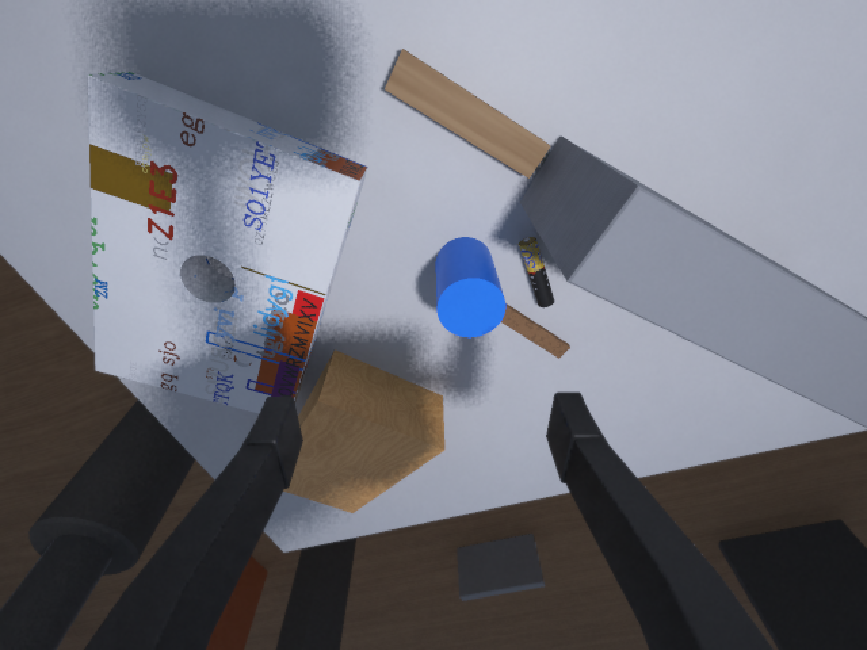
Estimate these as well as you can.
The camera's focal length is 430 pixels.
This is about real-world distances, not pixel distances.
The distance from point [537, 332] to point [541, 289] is 36 millimeters.
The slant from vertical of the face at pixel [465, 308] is 90 deg.
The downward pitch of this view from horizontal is 57 deg.
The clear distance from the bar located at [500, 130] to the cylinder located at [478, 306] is 44 millimeters.
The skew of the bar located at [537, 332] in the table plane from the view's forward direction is 54 deg.
